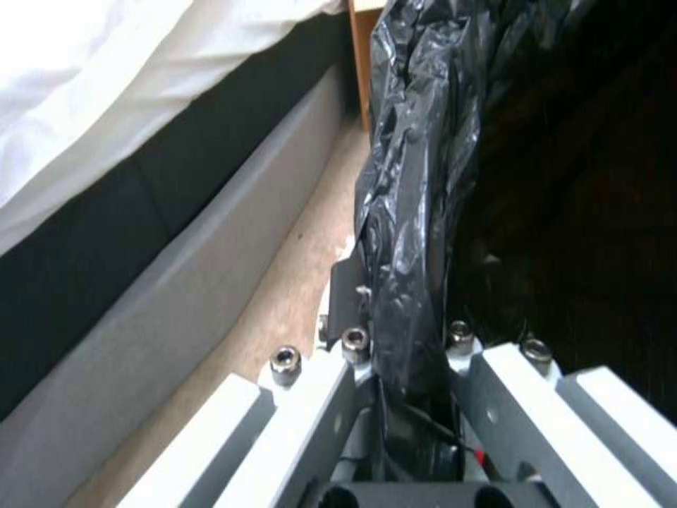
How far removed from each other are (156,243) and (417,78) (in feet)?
1.746

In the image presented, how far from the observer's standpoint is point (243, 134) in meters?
0.674

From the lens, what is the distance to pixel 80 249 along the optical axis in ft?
1.432

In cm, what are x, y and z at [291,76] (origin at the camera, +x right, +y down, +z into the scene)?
(-10.5, -31.0, 78.8)

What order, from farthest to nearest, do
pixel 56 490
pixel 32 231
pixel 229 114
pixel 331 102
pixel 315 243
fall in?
pixel 331 102 > pixel 315 243 > pixel 229 114 > pixel 56 490 > pixel 32 231

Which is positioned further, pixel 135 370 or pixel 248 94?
pixel 248 94

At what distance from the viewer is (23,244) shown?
1.248 ft

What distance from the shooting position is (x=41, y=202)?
37.2 cm

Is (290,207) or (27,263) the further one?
(290,207)

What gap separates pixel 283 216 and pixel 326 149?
0.262 meters

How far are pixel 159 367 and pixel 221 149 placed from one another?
0.303 meters

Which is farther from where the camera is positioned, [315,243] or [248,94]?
[315,243]

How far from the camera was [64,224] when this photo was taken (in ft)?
1.362

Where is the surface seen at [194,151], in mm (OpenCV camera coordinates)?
(-239, -132, 574)

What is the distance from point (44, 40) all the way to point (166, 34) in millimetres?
135

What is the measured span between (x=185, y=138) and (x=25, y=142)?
0.230 meters

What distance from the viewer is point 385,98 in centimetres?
11.5

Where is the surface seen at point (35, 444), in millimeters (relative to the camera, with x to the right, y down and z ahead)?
(-401, 187, 451)

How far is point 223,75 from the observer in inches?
23.21

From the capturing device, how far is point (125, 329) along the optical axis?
49.8 centimetres

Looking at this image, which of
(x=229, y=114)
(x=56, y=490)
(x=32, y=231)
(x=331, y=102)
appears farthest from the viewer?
(x=331, y=102)

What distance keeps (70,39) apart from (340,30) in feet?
2.411

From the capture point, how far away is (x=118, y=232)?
1.574ft
